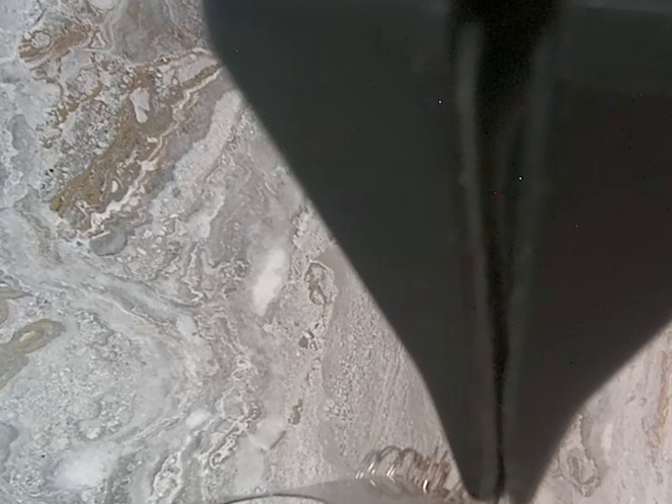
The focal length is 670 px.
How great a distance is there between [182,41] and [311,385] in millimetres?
172

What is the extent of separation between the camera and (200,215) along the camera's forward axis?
1.109ft

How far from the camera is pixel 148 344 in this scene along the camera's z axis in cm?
31.5

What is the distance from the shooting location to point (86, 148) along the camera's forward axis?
0.330 meters

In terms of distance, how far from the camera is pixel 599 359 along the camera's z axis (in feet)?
0.196

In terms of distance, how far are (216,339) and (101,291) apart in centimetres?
5.2

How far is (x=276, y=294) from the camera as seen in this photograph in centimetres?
34.0

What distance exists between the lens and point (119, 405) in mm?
305

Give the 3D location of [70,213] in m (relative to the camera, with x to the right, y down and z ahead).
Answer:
(-0.112, -0.013, 0.320)

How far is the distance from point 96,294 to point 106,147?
6.4cm

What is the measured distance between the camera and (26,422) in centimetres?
29.2

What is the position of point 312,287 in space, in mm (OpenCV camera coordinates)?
(-9, 18, 347)

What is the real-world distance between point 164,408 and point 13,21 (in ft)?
0.568

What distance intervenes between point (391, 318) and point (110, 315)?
0.878 feet

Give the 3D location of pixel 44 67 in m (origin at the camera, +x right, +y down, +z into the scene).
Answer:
(-0.124, -0.074, 0.333)

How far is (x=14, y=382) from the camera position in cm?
29.5

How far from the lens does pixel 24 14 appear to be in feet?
1.107
